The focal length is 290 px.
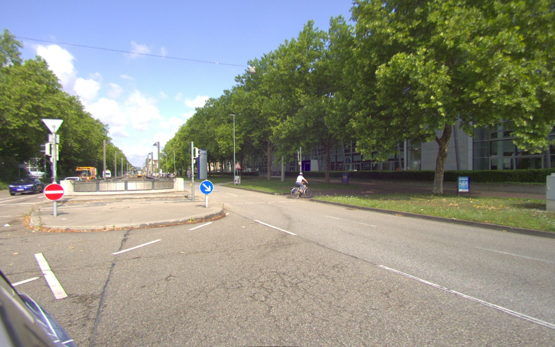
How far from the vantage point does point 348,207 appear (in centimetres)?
1587

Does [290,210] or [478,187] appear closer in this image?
[290,210]

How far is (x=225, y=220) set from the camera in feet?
35.1

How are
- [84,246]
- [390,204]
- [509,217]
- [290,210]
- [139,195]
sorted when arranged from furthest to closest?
1. [139,195]
2. [390,204]
3. [290,210]
4. [509,217]
5. [84,246]

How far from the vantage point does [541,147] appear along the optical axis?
3533cm

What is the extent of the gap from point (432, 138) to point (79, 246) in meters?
17.6

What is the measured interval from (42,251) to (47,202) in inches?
525

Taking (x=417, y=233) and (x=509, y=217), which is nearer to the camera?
(x=417, y=233)

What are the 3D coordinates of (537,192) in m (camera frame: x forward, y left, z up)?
(20.04, -18.36, -1.33)

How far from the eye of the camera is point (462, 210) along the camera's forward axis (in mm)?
14509

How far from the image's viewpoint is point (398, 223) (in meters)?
11.8

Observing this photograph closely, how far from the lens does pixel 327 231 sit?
32.3 feet

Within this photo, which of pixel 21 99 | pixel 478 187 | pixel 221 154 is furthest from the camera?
pixel 221 154

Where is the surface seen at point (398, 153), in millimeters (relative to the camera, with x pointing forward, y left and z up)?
(15466, -6741, 984)

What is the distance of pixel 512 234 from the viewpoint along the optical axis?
8954 millimetres

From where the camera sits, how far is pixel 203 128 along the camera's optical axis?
5922 centimetres

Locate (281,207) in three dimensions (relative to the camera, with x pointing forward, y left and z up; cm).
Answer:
(1663, -49, -194)

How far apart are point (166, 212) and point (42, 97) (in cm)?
2640

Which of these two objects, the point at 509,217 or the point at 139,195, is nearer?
the point at 509,217

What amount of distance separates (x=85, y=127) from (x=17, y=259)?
6628cm

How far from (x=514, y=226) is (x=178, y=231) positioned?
35.2ft

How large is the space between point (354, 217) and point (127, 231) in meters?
9.25

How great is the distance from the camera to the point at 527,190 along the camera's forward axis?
20.7m
